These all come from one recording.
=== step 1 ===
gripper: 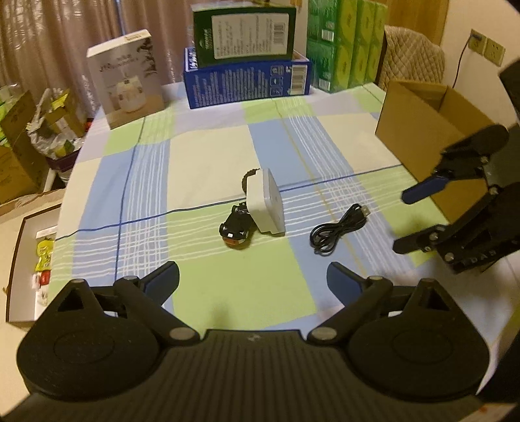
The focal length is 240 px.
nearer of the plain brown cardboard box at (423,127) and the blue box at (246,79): the plain brown cardboard box
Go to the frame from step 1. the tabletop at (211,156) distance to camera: 38.7 cm
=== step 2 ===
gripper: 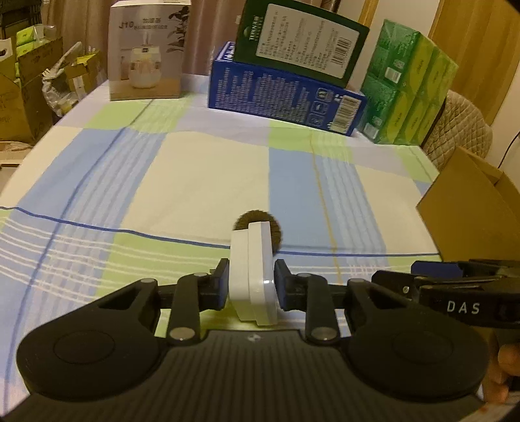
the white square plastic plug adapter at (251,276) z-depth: 13.3 cm
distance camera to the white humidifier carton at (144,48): 30.7 cm
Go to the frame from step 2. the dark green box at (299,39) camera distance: 30.9 cm
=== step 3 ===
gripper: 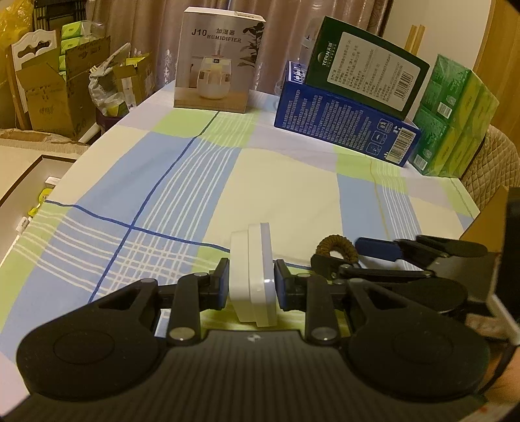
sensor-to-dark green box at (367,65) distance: 31.3 cm
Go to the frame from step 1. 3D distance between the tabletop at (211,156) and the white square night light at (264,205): 17.4 cm
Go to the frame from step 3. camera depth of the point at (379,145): 40.4 cm
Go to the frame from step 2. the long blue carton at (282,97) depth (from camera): 38.4 cm
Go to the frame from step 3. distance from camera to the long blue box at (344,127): 39.4 cm
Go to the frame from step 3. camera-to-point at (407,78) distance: 31.0 cm
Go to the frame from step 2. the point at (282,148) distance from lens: 35.2 cm
